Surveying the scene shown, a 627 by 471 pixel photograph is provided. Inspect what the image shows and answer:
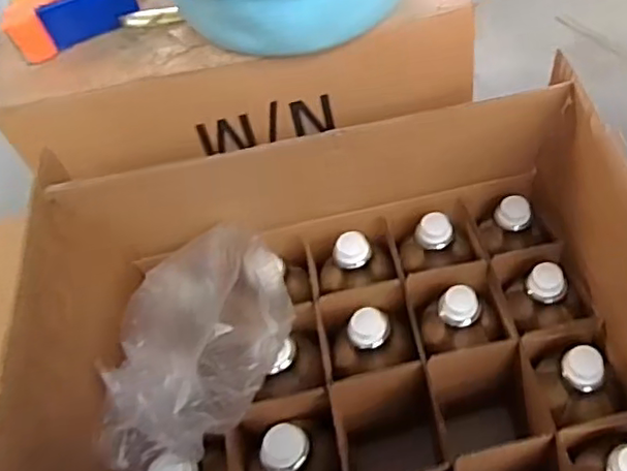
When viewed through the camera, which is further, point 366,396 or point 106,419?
point 366,396

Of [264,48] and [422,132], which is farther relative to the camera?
[422,132]

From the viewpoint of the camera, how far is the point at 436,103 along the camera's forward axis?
32.21 inches

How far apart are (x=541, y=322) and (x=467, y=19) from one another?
393mm

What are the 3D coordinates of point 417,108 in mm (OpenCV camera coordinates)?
(141, -172, 821)

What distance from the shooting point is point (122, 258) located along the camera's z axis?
0.784 meters

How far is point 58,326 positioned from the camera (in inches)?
24.96

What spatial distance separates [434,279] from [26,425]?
0.451 meters

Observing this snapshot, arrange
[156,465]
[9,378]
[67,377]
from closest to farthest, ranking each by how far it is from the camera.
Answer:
[9,378]
[67,377]
[156,465]

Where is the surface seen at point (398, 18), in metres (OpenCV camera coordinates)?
(0.103, -0.267, 0.734)

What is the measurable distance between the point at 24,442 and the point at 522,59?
118.3cm

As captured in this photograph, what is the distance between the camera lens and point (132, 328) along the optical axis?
67.9cm

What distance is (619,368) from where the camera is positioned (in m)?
0.722

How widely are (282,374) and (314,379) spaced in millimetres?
39

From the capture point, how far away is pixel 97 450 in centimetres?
65.6

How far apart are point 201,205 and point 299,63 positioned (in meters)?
0.226

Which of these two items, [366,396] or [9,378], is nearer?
[9,378]

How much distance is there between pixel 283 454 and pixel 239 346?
0.423 ft

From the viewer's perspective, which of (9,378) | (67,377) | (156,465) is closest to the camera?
(9,378)

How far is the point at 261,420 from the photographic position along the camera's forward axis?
759 millimetres

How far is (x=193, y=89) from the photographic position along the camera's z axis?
2.445 ft

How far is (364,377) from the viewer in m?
0.739

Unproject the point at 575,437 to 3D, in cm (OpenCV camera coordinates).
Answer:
(30.0, 23.1, 70.0)
